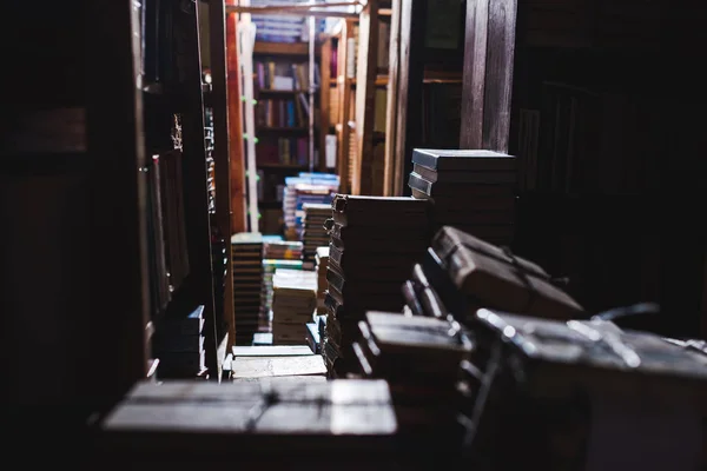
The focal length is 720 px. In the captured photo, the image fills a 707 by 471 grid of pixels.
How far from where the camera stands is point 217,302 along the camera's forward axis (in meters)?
4.30

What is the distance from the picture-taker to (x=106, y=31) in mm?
1928

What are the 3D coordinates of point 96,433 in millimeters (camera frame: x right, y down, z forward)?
(-635, 490, 1786)

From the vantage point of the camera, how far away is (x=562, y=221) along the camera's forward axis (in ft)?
12.3

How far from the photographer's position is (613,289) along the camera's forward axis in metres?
3.97

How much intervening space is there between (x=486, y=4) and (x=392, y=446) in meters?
2.77

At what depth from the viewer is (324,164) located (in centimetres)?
1002

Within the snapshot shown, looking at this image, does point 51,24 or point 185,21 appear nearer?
point 51,24

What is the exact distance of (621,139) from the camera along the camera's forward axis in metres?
3.70

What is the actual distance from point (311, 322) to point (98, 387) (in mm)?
4230

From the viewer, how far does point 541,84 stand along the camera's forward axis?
3629mm

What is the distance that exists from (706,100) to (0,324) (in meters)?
3.50

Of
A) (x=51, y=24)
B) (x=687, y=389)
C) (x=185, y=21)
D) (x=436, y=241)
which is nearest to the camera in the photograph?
(x=687, y=389)

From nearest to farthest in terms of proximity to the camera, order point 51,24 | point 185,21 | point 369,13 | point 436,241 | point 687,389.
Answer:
point 687,389 < point 51,24 < point 436,241 < point 185,21 < point 369,13

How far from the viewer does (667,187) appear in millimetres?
3754

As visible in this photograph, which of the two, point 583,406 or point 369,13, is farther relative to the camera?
point 369,13

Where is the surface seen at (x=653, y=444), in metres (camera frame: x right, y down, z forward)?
(0.71, 0.49, 1.71)

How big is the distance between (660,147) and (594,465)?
2.47 metres

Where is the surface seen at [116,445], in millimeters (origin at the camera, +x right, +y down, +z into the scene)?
(-571, 506, 1743)

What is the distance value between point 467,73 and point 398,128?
1.02 metres

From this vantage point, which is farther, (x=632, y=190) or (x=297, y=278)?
(x=297, y=278)

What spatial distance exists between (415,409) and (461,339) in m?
0.25

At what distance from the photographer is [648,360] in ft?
5.70
